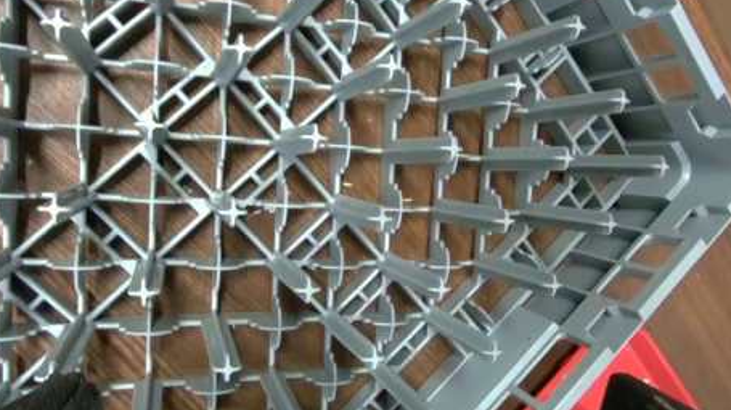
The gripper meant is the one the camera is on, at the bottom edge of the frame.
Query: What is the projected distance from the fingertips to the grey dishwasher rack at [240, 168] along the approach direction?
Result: 9.1 in
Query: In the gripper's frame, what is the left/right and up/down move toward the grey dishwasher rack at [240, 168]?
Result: left 2.7 in / down 1.7 in
